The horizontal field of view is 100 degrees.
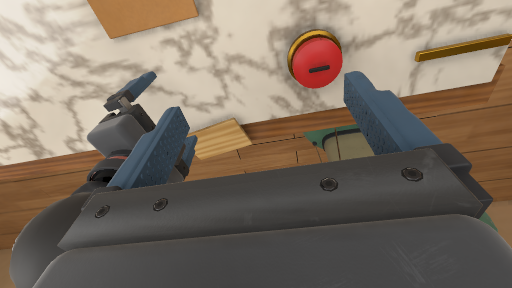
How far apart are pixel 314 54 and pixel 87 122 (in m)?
0.434

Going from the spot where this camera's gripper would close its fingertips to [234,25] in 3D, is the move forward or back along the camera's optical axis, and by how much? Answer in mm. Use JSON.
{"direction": "forward", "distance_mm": 159}

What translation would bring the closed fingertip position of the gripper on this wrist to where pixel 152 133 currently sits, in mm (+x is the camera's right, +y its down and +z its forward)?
(-64, 22, -22)

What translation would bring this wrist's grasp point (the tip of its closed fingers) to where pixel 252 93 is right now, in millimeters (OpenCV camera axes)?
(-9, -59, 226)

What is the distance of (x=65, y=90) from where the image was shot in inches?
14.98

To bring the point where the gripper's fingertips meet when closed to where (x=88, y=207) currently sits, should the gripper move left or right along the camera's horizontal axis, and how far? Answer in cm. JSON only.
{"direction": "left", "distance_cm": 5.9}

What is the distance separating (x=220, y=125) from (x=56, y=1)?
282mm

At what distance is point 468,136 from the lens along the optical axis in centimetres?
154.3

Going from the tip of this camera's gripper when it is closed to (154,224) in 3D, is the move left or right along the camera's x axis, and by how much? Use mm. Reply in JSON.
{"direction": "left", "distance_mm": 31}

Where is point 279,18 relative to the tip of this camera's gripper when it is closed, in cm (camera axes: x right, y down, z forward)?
(3.0, -14.6, 15.2)

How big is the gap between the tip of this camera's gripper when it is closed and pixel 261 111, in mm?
250

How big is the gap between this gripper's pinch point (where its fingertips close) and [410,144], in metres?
0.093

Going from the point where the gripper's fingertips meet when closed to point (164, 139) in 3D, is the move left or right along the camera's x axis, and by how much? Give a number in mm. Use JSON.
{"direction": "left", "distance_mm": 57}

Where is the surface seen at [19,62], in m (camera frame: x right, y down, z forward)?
(-0.381, -0.131, 0.350)

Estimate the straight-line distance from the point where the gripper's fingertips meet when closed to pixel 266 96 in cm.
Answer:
23.6

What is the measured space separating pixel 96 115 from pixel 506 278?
0.515 metres

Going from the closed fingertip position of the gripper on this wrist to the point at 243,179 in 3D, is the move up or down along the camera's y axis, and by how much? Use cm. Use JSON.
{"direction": "down", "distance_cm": 3.9}

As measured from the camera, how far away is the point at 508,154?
1.641 m

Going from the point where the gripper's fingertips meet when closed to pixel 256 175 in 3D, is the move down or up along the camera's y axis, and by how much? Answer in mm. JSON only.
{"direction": "down", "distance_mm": 38}

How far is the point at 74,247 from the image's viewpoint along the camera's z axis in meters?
0.064
